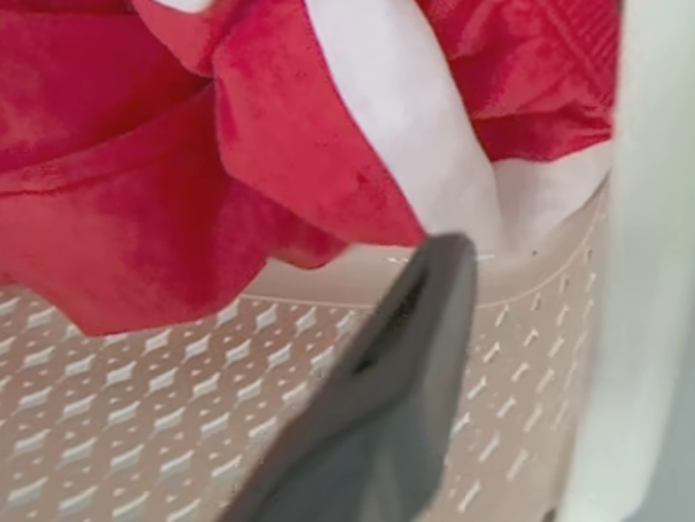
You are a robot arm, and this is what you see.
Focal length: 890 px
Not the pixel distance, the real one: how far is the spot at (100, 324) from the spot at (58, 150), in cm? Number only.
4.8
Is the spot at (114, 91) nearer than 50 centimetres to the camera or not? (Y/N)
Y
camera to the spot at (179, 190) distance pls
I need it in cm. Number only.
24.7
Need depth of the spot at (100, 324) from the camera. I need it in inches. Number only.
10.2
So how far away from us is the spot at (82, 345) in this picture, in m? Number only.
0.275
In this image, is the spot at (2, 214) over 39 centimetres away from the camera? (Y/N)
N
